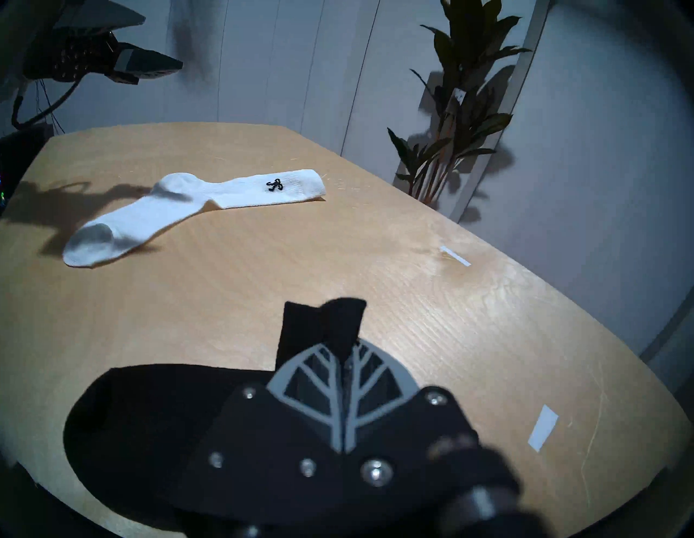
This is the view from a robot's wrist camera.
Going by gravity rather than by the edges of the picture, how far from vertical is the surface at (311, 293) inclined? 90°.
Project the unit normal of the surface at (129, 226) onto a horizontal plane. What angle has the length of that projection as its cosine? 88°.
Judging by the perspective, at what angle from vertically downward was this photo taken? 55°.
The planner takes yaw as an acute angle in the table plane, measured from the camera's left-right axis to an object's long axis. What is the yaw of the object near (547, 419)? 36°.
